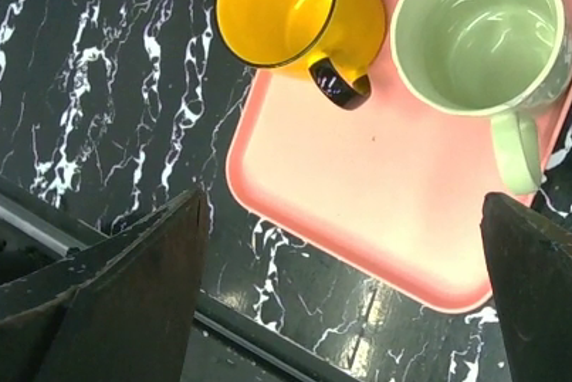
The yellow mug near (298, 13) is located 0.286 m from the end effector's fingertips.
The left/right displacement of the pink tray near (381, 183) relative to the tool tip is 0.023 m to the right.
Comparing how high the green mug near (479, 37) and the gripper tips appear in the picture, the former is higher.
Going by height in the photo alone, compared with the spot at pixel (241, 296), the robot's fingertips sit higher.
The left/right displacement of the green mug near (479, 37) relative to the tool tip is 0.085 m to the right.
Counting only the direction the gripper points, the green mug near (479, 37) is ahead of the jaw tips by 0.195 m.
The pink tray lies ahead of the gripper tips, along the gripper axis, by 0.138 m.
